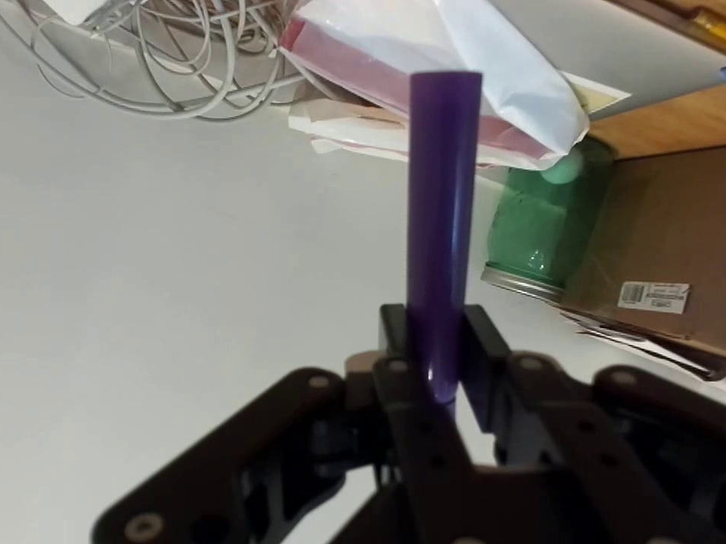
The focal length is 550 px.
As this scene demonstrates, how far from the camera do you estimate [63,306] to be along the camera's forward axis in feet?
1.802

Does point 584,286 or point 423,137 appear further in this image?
point 584,286

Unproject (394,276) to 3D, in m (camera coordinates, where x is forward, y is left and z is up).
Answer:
(0.612, -0.034, -0.006)

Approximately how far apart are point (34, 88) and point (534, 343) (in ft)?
1.927

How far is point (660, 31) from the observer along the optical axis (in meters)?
0.318

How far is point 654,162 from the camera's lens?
539 millimetres

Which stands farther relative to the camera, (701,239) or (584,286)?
(584,286)

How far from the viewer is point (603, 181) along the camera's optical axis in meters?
0.583

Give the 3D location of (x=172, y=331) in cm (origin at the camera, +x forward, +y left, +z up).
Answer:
(57.3, 20.1, -6.3)

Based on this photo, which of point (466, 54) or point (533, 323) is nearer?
point (466, 54)

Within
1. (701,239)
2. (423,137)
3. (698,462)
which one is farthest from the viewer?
(701,239)

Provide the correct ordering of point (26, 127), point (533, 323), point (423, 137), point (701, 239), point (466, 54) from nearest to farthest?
point (423, 137)
point (466, 54)
point (701, 239)
point (26, 127)
point (533, 323)

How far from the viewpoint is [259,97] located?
430 millimetres

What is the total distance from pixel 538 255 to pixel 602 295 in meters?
0.072

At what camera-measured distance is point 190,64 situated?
0.461 m

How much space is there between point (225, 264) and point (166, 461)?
0.222m

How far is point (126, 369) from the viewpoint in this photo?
0.568 m

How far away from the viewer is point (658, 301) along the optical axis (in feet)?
1.615

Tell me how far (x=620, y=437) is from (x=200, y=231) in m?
0.524

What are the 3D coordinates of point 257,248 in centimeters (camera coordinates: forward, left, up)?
(58.3, 11.2, 2.5)

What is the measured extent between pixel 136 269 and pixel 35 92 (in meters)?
0.194

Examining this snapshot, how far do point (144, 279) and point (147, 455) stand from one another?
7.45 inches

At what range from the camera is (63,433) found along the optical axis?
0.560m
